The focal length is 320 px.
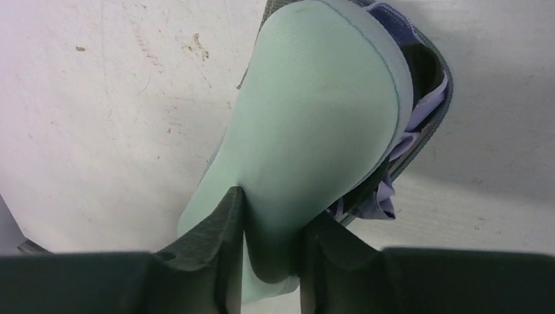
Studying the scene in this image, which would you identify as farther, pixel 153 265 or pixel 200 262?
pixel 200 262

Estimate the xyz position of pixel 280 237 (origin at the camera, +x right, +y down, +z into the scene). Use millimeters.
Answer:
(1, 29, 116)

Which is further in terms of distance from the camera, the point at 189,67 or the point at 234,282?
the point at 189,67

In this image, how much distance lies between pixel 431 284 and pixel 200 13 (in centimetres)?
18.4

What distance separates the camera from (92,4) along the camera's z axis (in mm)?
221

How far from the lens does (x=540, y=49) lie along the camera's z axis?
0.112 m

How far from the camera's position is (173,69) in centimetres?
20.9

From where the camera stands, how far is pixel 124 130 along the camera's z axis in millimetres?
269

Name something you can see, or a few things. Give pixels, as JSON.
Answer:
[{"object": "grey zip band", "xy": [435, 120]}]

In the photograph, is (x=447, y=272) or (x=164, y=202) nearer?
(x=447, y=272)

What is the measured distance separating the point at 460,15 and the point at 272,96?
0.082 metres

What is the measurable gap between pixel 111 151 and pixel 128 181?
3.2 cm

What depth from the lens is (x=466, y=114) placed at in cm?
13.3

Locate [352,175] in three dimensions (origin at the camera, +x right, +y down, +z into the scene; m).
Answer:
(0.023, 0.006, 0.098)

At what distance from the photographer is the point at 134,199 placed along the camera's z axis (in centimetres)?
31.4

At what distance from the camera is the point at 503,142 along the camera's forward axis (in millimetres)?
131

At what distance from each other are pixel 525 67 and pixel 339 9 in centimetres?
8.0

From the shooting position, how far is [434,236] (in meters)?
0.165
